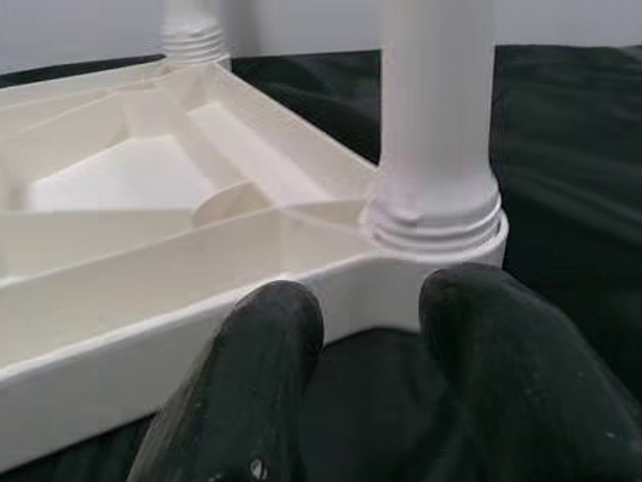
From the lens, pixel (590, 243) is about 25 cm away.
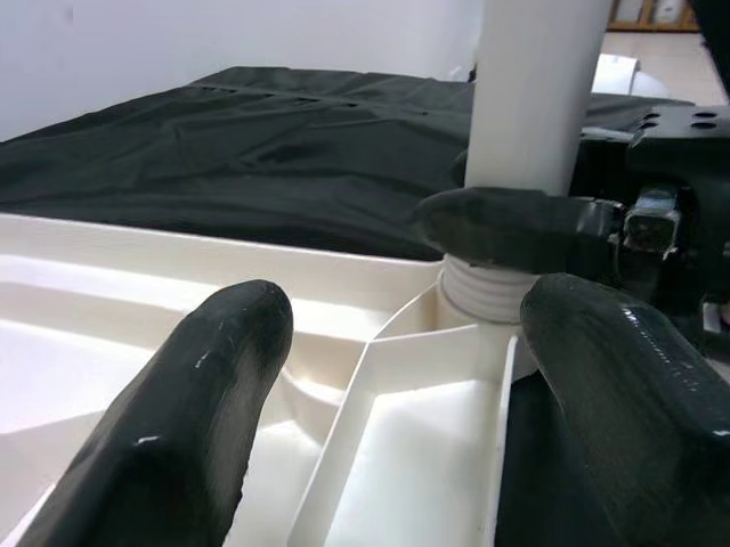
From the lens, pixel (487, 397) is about 18 cm away.
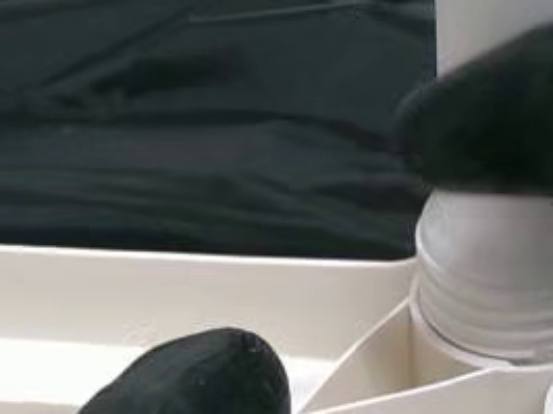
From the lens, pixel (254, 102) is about 35 cm away.
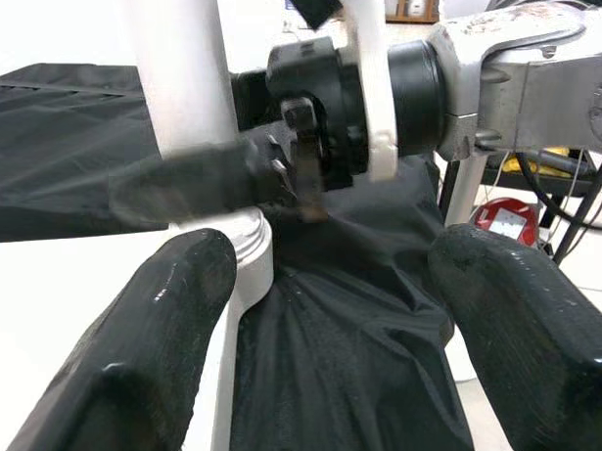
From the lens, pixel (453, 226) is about 9 cm away.
